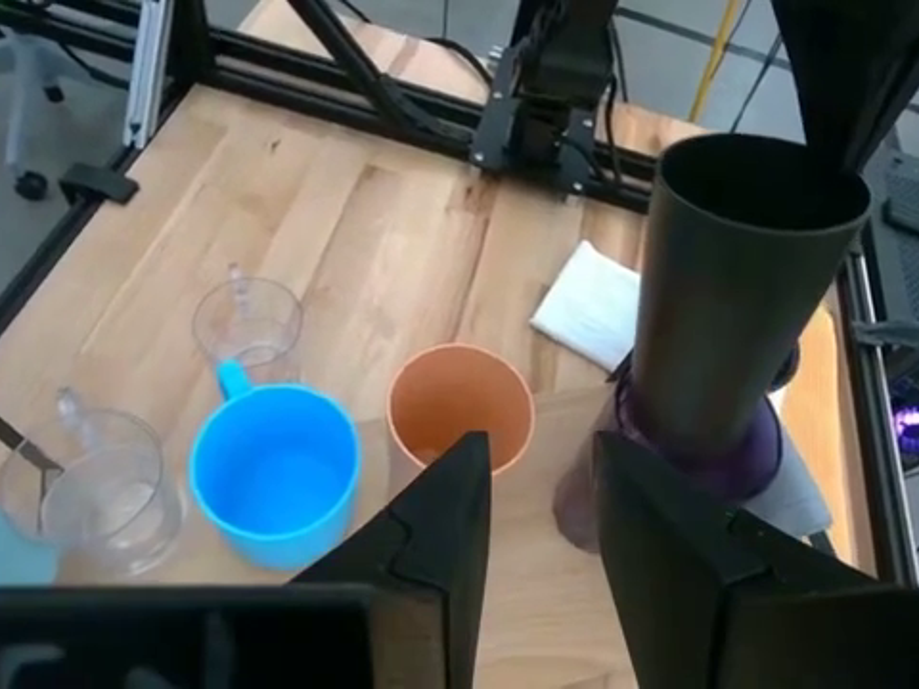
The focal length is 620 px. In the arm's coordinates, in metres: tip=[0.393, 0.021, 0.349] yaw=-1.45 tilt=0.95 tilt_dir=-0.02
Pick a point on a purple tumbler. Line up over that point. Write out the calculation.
Purple tumbler: at (697, 446)
Where the gripper would land: (402, 671)
Error right in the picture ~ 0.117 m
Error up in the picture ~ 0.078 m
Picture right, in the arm's axes = (cos(yaw), sin(yaw)) = (cos(-1.45), sin(-1.45)) = (0.121, -0.993)
Picture up, in the arm's axes = (-sin(yaw), cos(yaw)) = (0.993, 0.121)
Move = error right * picture right + error up * picture up = 0.117 * (0.121, -0.993) + 0.078 * (0.993, 0.121) = (0.092, -0.107) m
New position = tip + move = (0.393, 0.021) + (0.092, -0.107) = (0.485, -0.086) m
Distance to move = sqrt(0.092**2 + (-0.107)**2) = 0.141 m
Lined up before moving (within 0.02 m)? 0.141 >= 0.02, so no
